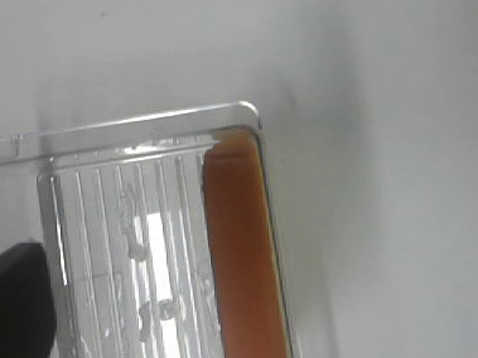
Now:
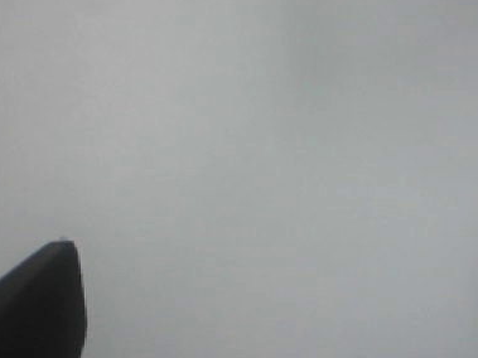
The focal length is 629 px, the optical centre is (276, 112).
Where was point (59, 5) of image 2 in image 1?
out of view
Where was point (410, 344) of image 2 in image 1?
out of view
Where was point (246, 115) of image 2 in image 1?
out of view
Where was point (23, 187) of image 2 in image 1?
out of view
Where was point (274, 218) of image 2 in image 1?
out of view
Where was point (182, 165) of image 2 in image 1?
out of view
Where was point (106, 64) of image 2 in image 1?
out of view
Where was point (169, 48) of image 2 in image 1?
out of view
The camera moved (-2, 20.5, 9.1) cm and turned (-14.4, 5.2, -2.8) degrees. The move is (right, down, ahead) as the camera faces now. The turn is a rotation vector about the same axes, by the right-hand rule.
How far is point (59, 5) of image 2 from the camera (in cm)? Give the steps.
Match in image 1: out of view, so can't triangulate
Estimated depth: about 27.3 cm
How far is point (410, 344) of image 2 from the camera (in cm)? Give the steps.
Match in image 1: out of view, so can't triangulate
Estimated depth: about 30.4 cm
